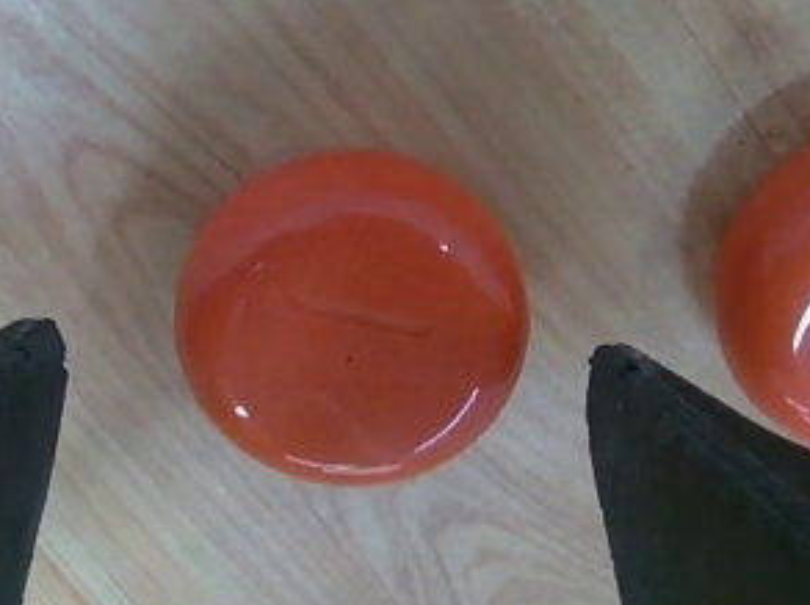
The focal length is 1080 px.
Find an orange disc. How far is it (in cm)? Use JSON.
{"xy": [349, 308], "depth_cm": 14.3}
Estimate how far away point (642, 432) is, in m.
0.121
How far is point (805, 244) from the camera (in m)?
0.141
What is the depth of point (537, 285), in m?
0.163
